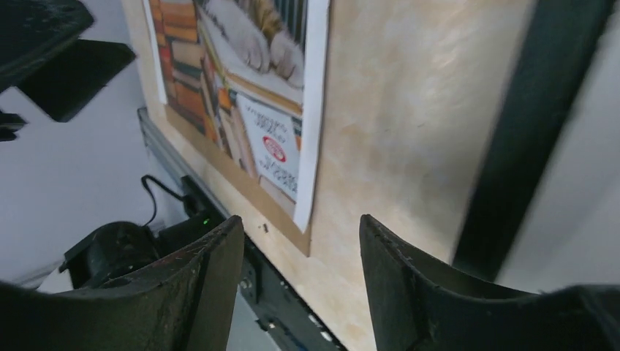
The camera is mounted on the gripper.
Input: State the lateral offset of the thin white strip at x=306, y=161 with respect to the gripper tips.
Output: Right: 2 millimetres
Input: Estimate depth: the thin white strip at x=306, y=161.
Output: 203 millimetres
